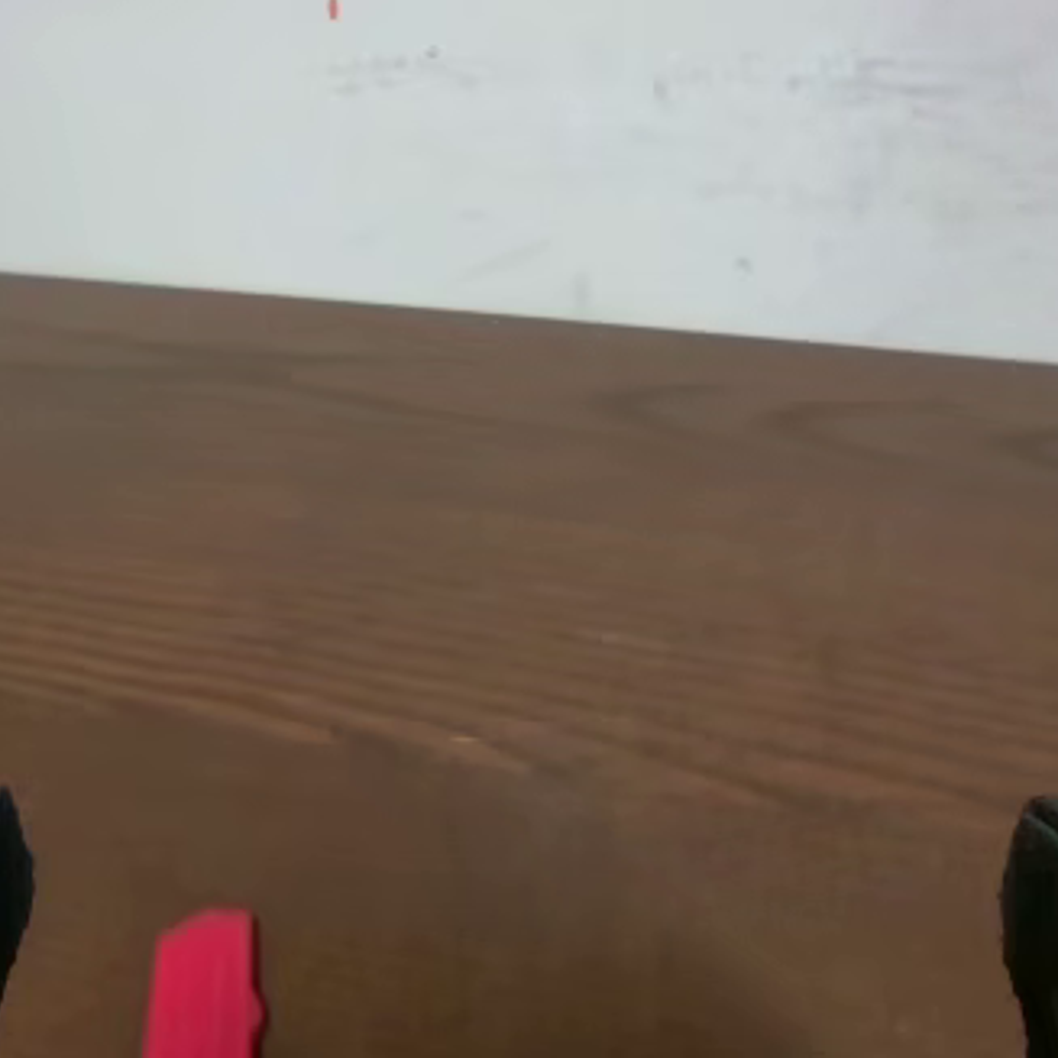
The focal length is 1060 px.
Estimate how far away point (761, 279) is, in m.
0.584
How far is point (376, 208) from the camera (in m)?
0.605
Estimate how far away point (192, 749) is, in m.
0.329
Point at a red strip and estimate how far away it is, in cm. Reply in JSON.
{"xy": [208, 1004], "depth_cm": 24.8}
